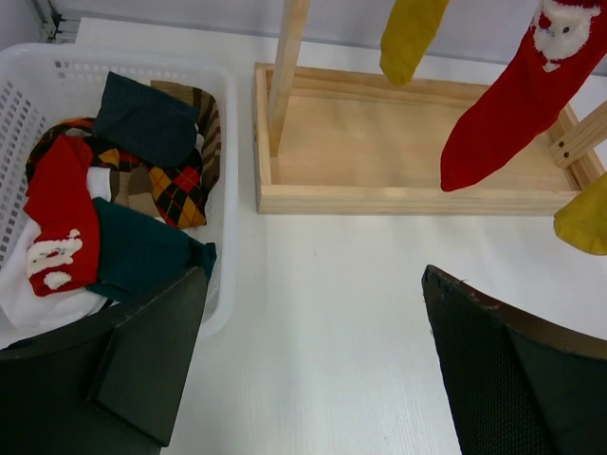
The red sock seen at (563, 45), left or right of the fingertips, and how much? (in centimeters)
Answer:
16.8 to the right
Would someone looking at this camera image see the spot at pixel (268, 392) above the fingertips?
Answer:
no
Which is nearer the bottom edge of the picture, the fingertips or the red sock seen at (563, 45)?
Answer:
the fingertips
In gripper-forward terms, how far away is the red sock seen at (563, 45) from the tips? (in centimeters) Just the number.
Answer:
17.2
